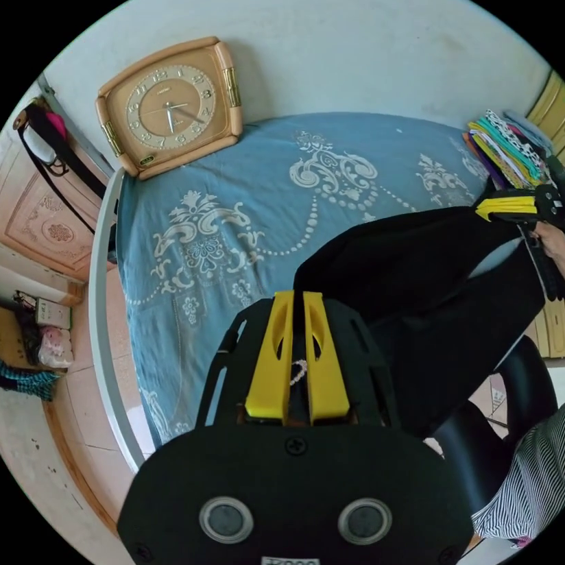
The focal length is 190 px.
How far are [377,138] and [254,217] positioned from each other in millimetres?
674

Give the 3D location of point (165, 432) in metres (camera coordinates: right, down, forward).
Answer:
(-0.333, 0.397, 0.372)

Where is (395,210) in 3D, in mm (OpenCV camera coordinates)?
(366, -244, 549)

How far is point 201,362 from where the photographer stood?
1.423ft

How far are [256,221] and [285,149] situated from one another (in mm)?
347

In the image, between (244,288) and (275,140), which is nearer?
(244,288)

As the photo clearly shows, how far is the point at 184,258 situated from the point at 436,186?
3.169ft

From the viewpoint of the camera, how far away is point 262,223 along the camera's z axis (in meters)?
0.550

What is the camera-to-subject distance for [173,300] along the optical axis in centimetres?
48.7

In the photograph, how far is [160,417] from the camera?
38.6cm

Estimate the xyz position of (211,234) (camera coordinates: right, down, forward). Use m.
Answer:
(-0.210, -0.145, 0.547)

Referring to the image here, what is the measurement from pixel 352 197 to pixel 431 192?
0.366 m

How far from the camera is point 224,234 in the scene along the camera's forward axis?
0.542 m

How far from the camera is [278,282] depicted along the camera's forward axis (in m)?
0.492

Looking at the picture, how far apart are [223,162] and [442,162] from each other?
0.998 meters

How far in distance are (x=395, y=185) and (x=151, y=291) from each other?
0.878 meters

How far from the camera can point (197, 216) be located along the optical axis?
0.569 meters

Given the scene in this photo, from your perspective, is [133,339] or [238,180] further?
[238,180]

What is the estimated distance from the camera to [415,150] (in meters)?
0.647

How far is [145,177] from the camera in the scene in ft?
2.047

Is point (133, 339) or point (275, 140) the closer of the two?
point (133, 339)
